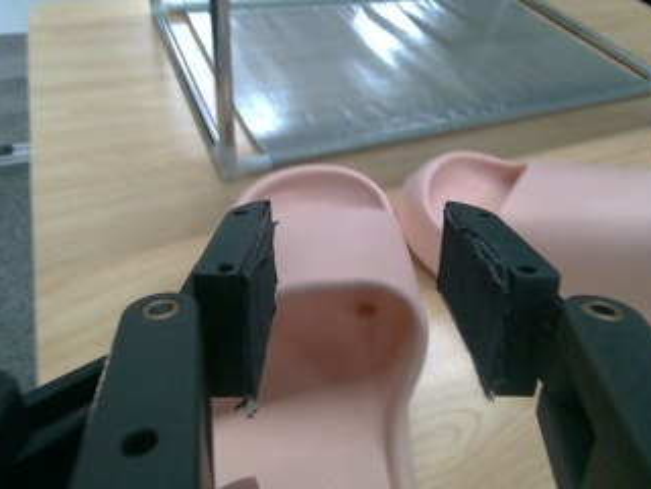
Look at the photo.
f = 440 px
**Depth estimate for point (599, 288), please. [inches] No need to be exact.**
roughly 9 in

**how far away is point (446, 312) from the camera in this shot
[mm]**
roughly 247 mm

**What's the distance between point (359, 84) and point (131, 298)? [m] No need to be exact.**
roughly 0.27 m

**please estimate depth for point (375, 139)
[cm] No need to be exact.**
roughly 34 cm

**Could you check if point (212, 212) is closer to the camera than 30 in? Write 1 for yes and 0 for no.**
1

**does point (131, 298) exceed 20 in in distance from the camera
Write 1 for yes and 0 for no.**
0

